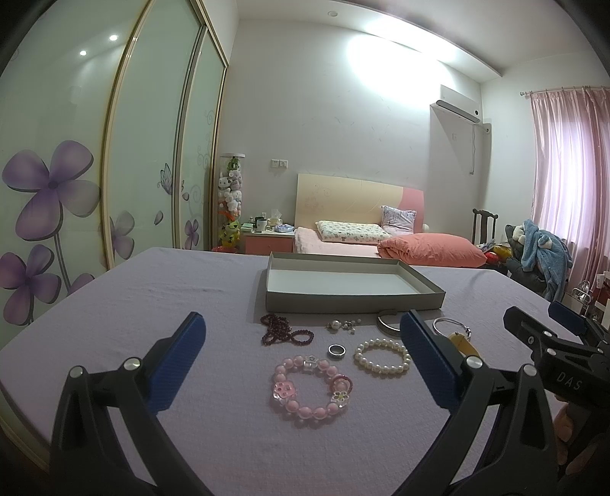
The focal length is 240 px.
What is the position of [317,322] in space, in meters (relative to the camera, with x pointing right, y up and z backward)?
(0.018, -0.109, -0.332)

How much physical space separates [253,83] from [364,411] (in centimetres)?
272.9

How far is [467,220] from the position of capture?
2.642 m

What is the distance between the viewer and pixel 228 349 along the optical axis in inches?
10.01

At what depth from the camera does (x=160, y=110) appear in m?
1.007

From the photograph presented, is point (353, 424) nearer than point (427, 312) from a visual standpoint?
Yes

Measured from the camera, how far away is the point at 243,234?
2.104 meters

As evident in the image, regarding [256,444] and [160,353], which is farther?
[256,444]

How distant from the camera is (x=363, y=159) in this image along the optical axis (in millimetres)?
2345

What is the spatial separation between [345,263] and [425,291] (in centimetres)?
20.0

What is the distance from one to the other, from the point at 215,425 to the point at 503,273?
2879 mm

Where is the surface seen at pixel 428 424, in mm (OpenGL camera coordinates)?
(119, -169, -153)

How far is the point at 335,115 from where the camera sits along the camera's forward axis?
2.195m

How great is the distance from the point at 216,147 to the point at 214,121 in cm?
28.5

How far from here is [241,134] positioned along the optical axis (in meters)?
2.160

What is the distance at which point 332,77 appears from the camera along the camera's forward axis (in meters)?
2.065

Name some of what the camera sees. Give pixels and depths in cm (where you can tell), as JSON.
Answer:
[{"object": "dark garnet bead strand", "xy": [280, 329]}, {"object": "pink bead bracelet", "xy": [311, 385]}, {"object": "shallow grey box", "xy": [353, 297], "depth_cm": 35.0}, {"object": "tabletop", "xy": [114, 305], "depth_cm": 28.3}, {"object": "small silver ring", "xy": [336, 350]}]

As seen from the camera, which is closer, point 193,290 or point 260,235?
point 193,290
